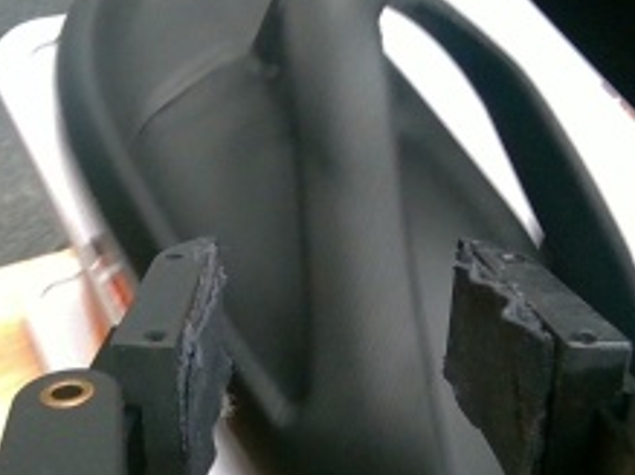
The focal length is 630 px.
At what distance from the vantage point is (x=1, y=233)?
3.375ft

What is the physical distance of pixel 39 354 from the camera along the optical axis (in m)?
0.307

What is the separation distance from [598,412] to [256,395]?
0.091 meters

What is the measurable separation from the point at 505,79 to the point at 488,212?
55 mm

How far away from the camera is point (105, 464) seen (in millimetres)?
58

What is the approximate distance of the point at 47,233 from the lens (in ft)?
3.470

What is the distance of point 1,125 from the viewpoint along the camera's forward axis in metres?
1.144

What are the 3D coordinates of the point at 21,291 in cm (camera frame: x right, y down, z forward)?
(-15.7, 2.8, 32.3)

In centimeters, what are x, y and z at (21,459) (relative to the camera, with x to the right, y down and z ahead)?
(-2.9, 2.2, 5.8)

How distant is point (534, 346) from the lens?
80 millimetres

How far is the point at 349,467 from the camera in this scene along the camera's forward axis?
144 mm

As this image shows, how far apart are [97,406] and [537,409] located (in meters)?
0.054

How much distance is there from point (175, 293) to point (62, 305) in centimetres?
25.9

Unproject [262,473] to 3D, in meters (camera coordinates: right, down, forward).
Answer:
(-0.014, 0.058, 0.149)

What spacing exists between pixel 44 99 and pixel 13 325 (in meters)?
0.167

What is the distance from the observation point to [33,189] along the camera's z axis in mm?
1095

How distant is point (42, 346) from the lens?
0.998 feet
